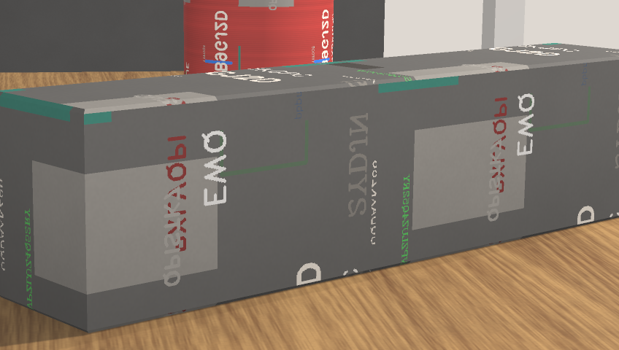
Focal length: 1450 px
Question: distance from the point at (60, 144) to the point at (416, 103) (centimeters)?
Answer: About 9.0cm.

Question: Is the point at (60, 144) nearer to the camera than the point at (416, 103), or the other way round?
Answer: The point at (60, 144) is closer to the camera.

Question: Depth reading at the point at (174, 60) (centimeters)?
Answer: Somewhere near 90.4cm.

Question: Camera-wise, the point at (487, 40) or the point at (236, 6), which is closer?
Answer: The point at (236, 6), I think.

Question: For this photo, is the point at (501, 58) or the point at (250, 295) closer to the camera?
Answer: The point at (250, 295), I think.

